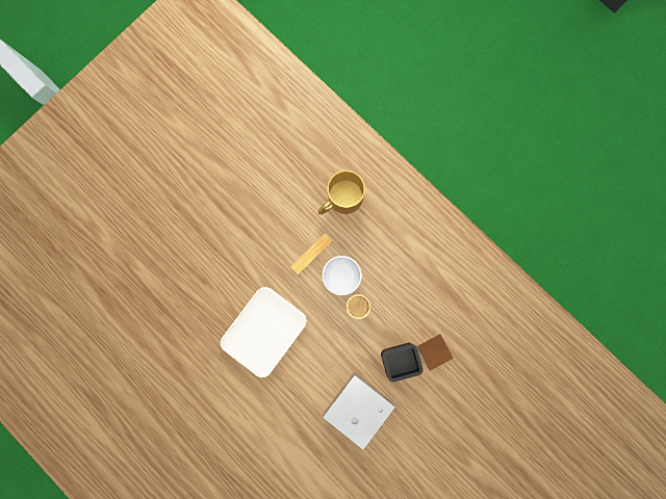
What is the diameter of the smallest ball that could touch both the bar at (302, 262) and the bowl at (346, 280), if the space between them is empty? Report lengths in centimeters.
3.1

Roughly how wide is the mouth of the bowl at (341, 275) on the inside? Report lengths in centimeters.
8.1

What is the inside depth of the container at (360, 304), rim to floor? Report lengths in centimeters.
2.9

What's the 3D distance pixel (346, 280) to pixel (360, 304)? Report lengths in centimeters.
6.3

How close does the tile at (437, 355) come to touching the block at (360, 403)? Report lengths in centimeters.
10.7

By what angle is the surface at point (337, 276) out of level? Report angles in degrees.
0

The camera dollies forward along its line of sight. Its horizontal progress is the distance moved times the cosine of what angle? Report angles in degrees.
84

